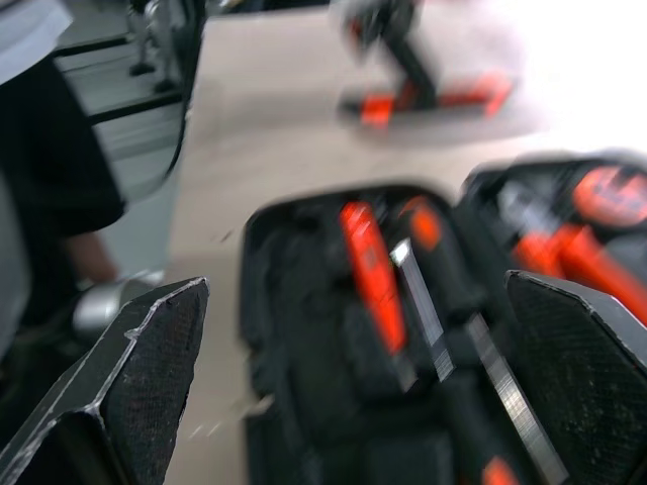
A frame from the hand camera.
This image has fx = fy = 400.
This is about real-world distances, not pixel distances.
how far the point at (268,151) from the point at (368,453)
A rough figure will do. Answer in a sentence.
Answer: A string stretched from the point at (268,151) to the point at (368,453) would measure 26 cm.
how far the point at (352,461) from the point at (514,287)
A rough figure will do. Answer in a sentence.
Answer: A string stretched from the point at (352,461) to the point at (514,287) would measure 12 cm.
how far the point at (429,394) from the point at (532,275)
A rough figure will do. Answer in a sentence.
Answer: A string stretched from the point at (429,394) to the point at (532,275) would measure 12 cm.
What's the distance from my viewpoint to the point at (514,287)? A rough figure will do. Answer in a sentence.
Answer: The estimated depth of the point at (514,287) from the camera is 10 cm.
